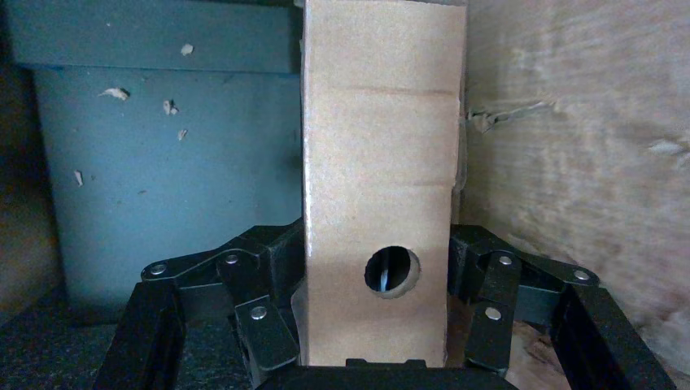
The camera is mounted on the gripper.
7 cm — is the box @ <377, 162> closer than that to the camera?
No
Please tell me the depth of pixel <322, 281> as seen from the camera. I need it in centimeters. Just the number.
12.3
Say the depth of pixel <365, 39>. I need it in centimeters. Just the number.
11.7
